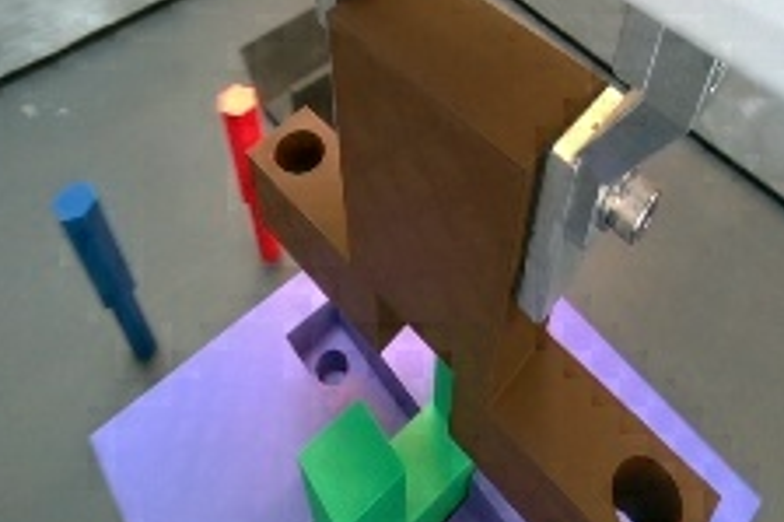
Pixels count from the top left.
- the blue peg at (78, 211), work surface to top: 100 mm
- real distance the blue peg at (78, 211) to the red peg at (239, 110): 93 mm
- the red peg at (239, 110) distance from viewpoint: 313 mm
